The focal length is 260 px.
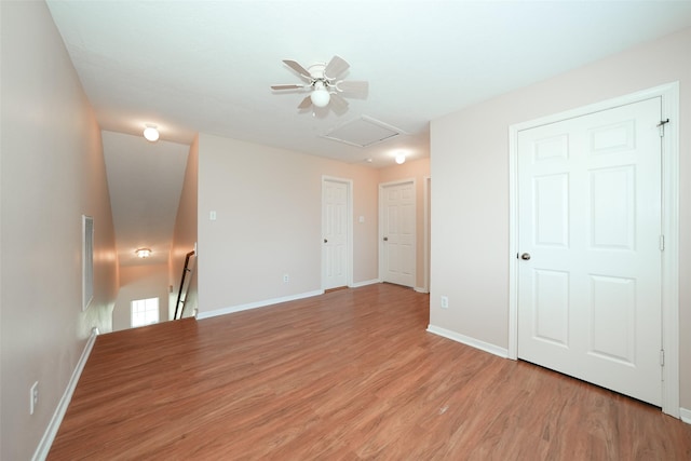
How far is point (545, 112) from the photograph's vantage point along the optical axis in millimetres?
2264

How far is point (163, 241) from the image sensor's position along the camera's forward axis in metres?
5.94

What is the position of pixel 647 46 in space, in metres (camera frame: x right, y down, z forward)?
(2.09, -1.27, 1.82)

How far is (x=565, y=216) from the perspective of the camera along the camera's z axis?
2189mm

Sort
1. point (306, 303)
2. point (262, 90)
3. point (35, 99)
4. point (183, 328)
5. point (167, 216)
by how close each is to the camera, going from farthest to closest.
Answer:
point (167, 216), point (306, 303), point (183, 328), point (262, 90), point (35, 99)

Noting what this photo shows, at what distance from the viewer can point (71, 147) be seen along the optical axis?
2.11m

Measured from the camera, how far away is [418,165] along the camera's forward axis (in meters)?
5.02

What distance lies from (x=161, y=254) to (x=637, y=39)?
26.4 ft

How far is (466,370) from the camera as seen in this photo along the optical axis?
2.27 metres

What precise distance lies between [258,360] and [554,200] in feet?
9.83

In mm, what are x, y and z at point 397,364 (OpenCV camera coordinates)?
(473, 1209, 2377)

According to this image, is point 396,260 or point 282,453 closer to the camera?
point 282,453

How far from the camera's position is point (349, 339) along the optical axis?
290 centimetres

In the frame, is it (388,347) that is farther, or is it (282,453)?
(388,347)

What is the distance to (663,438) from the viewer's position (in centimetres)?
154

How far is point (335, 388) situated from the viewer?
79.9 inches

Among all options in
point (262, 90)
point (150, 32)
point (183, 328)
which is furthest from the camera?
point (183, 328)

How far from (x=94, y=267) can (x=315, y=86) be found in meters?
3.12

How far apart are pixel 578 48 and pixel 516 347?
2.45 m

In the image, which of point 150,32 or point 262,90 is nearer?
point 150,32

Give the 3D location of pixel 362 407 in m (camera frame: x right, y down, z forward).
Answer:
(0.12, 1.22, 1.81)

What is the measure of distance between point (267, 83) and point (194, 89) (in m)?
0.70

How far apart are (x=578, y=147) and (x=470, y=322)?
185 centimetres
